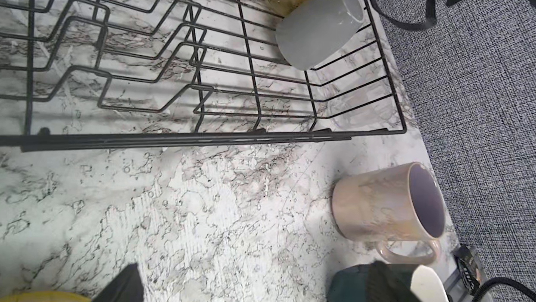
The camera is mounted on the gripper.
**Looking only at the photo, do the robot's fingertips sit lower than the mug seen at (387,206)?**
yes

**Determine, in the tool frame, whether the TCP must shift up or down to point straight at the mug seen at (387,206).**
down

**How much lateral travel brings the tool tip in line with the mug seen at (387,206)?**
166mm right

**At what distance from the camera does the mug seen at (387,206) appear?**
346mm

